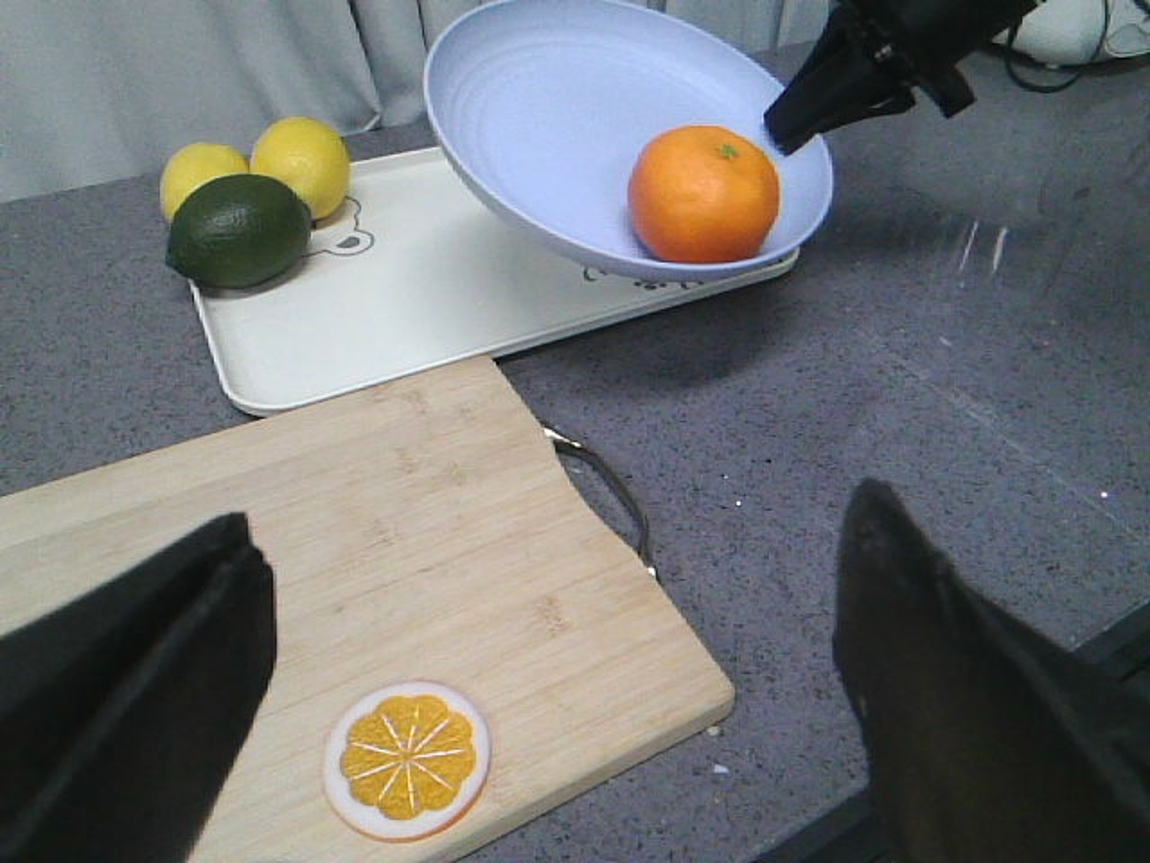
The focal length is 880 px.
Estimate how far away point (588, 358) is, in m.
0.518
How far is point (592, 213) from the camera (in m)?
0.471
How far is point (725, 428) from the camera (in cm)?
47.0
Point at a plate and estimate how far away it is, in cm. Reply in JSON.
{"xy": [539, 126], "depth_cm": 49.5}
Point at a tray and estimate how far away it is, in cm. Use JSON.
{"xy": [415, 286], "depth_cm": 57.4}
